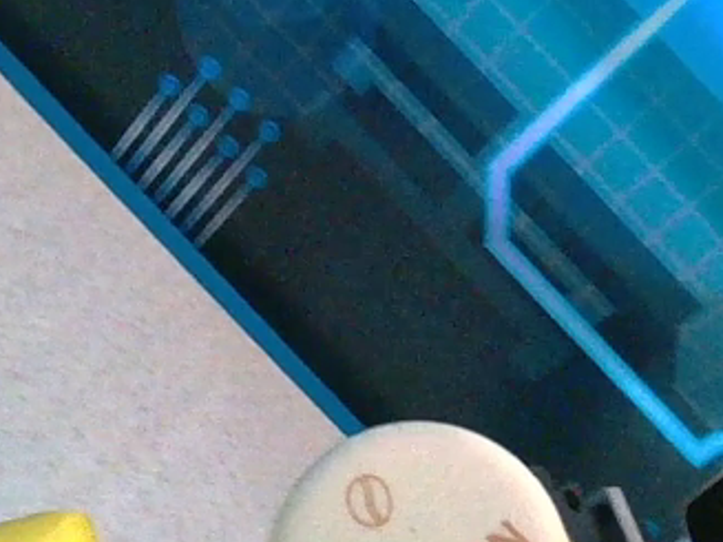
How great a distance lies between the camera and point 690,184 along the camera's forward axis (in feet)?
2.02

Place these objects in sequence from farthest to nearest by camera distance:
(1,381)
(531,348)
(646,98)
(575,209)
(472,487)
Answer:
(531,348) > (575,209) > (646,98) > (1,381) > (472,487)

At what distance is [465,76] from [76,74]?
14.24 inches

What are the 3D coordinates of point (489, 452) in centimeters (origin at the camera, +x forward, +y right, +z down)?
(8.8, 1.3, 1.9)

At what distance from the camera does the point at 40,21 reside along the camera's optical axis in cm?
77.8

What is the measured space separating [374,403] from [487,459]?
2.289 feet

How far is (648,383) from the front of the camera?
2.226ft

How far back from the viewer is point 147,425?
0.62 m

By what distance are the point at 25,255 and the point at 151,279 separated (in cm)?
10.5

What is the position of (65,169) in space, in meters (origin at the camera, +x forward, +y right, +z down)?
(0.731, -0.247, -0.085)

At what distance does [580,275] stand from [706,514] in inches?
19.25

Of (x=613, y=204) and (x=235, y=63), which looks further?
(x=235, y=63)

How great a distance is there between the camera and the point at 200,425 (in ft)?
2.13

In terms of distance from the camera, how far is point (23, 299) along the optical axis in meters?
0.62

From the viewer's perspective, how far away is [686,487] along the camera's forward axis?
2.287 ft

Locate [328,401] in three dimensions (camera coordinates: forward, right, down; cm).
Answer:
(77.8, -2.9, 11.6)

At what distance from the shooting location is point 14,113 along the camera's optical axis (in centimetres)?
73.4

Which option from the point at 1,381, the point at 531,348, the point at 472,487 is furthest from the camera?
the point at 531,348

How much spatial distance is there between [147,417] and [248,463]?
86mm

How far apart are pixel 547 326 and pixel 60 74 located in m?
0.49

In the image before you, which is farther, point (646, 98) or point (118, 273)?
point (118, 273)

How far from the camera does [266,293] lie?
78.3cm

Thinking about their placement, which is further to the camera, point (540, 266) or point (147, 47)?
point (147, 47)
